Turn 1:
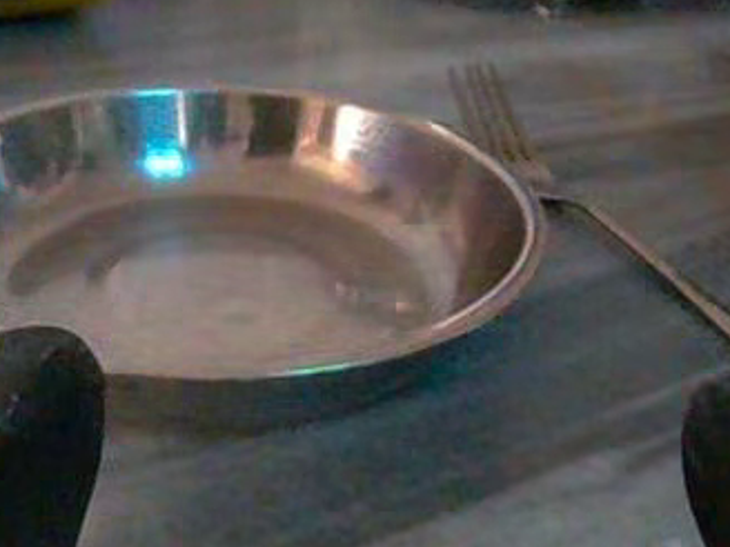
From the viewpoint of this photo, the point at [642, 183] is 32.3 cm away.
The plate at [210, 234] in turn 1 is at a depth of 25.0 cm.
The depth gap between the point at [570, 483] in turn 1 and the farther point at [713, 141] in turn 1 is 19.0 cm.
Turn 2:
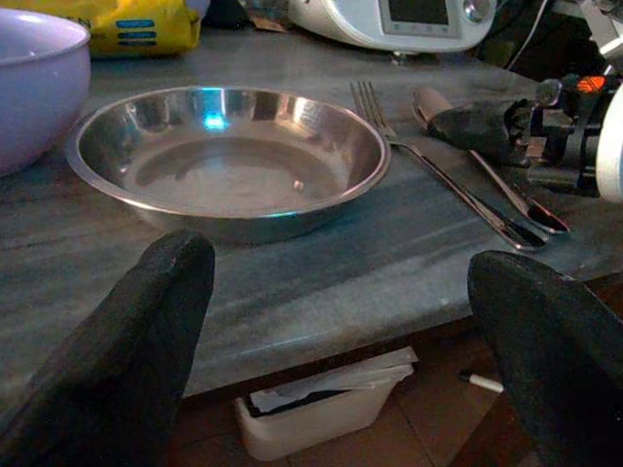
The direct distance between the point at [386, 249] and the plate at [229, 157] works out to 11.2 cm.
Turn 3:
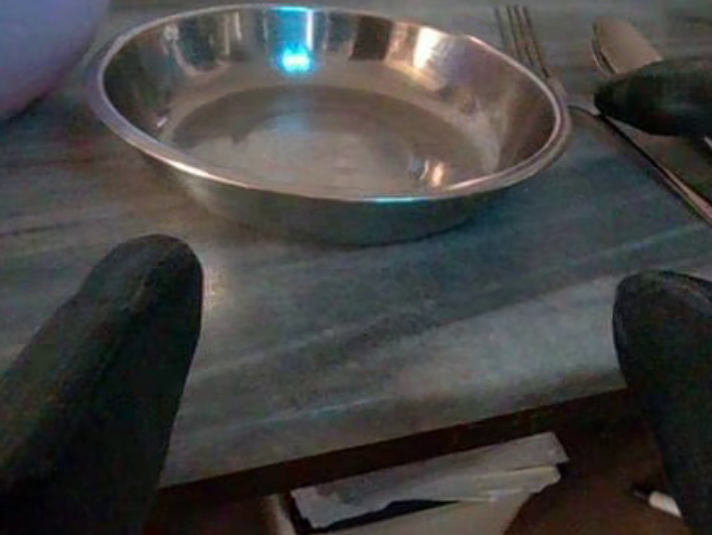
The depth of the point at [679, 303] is 8.5 cm.
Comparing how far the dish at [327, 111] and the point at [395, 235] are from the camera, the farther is the dish at [327, 111].
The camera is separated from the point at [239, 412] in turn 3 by 13.9 cm.
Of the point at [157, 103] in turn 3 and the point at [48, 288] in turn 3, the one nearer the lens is the point at [48, 288] in turn 3.
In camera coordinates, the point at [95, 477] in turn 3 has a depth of 6.6 cm.
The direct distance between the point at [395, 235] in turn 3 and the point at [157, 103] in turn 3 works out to 10.2 cm.
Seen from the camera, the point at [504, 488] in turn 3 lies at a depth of 68.8 cm.
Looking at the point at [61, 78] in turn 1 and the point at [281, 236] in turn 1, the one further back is the point at [61, 78] in turn 1.
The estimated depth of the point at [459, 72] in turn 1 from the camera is 42.0 cm.
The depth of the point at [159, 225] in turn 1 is 25.0 cm.
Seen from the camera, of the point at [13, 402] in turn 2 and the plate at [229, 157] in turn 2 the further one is the plate at [229, 157] in turn 2.
